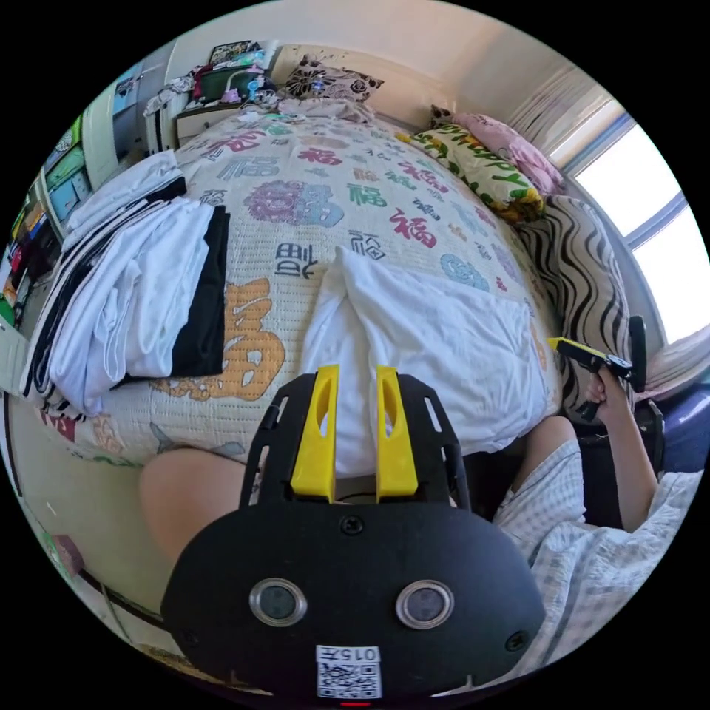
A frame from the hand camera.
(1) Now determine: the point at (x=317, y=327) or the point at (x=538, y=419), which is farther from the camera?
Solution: the point at (x=538, y=419)
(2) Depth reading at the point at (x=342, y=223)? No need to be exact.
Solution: roughly 31 cm
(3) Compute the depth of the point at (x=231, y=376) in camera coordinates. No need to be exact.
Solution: roughly 20 cm
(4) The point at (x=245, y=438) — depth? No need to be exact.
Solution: roughly 19 cm
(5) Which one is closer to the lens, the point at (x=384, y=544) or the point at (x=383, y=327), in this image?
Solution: the point at (x=384, y=544)
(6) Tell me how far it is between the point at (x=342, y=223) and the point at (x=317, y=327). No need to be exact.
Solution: roughly 21 cm
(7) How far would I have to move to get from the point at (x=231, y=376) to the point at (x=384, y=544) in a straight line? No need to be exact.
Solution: roughly 22 cm
